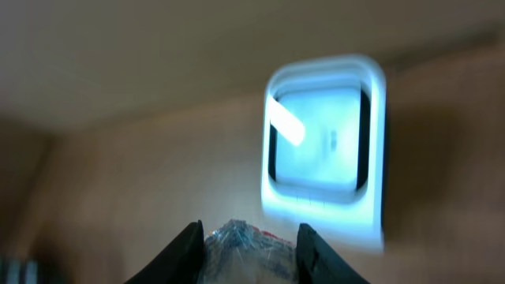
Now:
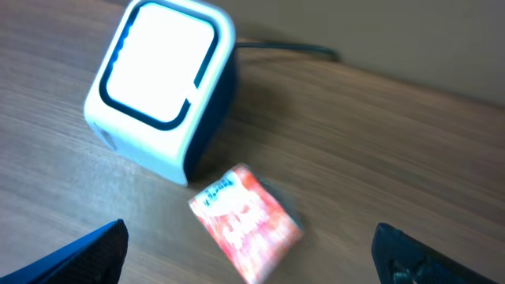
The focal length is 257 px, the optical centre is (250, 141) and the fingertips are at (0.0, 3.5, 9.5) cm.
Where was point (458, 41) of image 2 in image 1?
out of view
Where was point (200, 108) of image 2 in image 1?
[378, 166]
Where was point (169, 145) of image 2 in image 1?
[363, 214]
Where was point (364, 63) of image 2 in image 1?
out of view
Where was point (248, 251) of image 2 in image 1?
out of view
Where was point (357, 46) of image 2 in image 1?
out of view
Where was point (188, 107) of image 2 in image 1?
[366, 169]
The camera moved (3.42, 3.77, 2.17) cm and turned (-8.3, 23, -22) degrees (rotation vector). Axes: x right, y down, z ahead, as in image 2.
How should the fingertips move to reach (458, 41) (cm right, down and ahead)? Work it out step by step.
In image 1: out of view, so can't triangulate
Depth ≈ 20.0 cm
Right of the camera ≈ 16.4 cm
Down from the camera ≈ -7.9 cm
From the fingertips = (right, down, depth) − fingertips = (16.4, -7.9, 20.0) − (0.0, 3.5, 9.5) = (16.4, -11.4, 10.5) cm
Would closing now pinch that exact spot? no
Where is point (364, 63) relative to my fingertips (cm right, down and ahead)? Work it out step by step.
In image 1: out of view, so can't triangulate
Depth ≈ 25.7 cm
Right of the camera ≈ 11.6 cm
Down from the camera ≈ -7.8 cm
From the fingertips = (right, down, depth) − fingertips = (11.6, -7.8, 25.7) − (0.0, 3.5, 9.5) = (11.6, -11.3, 16.2) cm
Would closing now pinch that exact spot? no
